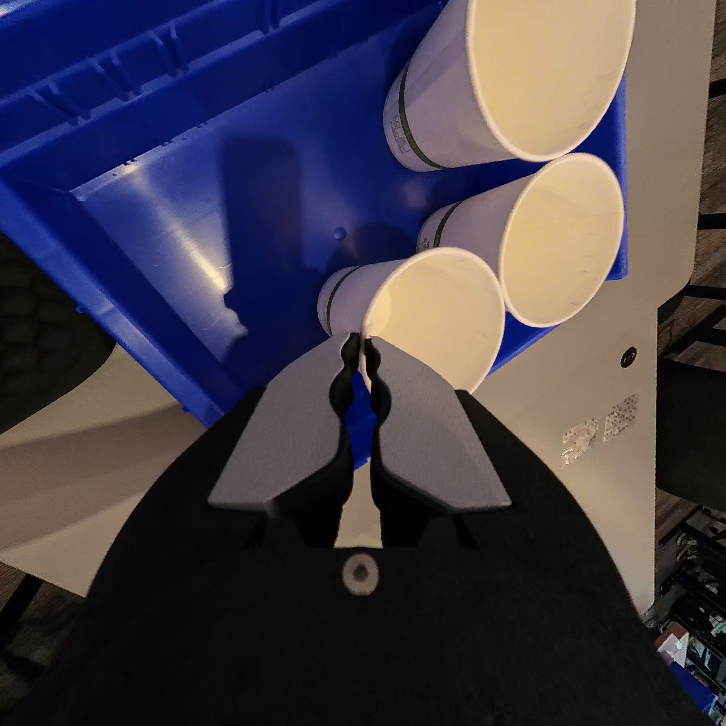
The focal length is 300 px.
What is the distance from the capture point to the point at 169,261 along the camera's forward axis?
0.197m

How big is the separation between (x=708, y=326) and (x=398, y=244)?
250.8 cm

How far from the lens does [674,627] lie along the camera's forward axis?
3.158 ft

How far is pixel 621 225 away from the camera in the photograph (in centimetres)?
17.3

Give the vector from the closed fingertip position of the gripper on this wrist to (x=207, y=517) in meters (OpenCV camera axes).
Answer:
(-0.030, 0.040, -0.083)

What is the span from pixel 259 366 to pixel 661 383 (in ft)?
2.950

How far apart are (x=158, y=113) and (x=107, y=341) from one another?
134 millimetres

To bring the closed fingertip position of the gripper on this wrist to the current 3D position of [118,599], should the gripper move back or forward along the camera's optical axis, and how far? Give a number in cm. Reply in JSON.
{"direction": "back", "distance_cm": 9.4}

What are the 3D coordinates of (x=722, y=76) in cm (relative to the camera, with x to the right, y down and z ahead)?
(144.8, -115.4, 122.7)

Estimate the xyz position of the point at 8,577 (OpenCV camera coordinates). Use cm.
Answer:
(-106.5, 64.5, 91.4)

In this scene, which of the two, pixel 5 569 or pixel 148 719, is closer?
pixel 148 719

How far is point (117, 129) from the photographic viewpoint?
145 millimetres

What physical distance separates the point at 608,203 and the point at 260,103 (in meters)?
0.211

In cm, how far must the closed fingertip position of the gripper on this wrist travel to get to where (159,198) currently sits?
15.8

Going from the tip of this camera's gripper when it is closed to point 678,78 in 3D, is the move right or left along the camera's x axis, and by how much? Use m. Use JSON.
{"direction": "right", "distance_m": 0.303}

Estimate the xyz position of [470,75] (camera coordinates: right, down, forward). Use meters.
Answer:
(0.043, -0.115, 0.121)

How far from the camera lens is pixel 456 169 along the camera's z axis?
243 mm

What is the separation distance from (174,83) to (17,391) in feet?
0.627

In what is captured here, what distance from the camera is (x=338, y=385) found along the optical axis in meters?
0.097

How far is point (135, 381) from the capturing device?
0.217 meters

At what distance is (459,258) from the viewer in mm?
141

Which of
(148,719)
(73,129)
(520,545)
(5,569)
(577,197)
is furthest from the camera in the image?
(5,569)

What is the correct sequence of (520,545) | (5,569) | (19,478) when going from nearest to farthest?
(520,545), (19,478), (5,569)

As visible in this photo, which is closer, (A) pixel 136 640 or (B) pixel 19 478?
(A) pixel 136 640

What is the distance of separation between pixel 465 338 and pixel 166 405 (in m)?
0.219

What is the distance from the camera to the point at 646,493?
695 millimetres

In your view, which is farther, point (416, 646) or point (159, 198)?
point (159, 198)
